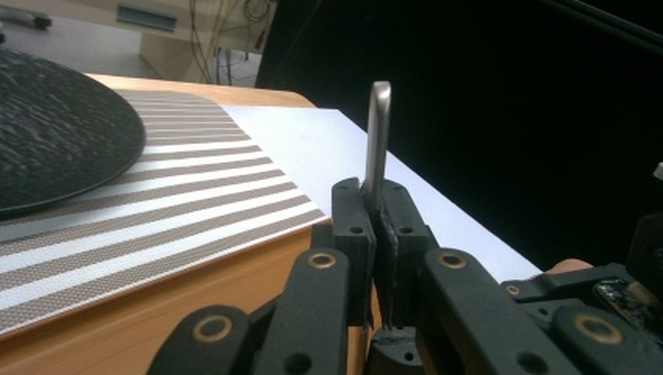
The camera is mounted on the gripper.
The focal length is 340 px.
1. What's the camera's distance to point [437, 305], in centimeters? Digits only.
6.4
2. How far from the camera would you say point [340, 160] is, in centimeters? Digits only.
47.2
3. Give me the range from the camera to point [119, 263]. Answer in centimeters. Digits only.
21.1
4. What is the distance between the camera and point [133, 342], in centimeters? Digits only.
17.7
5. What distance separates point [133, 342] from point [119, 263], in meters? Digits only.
0.056
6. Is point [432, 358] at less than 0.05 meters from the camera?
No.
